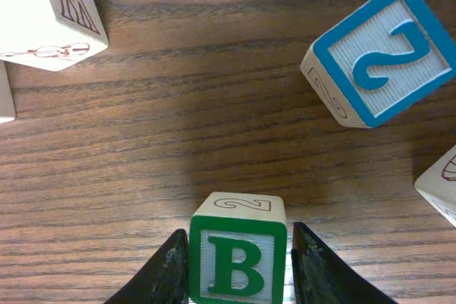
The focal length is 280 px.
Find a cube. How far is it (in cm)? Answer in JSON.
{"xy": [238, 222], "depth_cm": 8.2}
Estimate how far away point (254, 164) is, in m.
0.111
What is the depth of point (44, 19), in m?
0.085
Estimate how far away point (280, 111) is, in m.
0.108
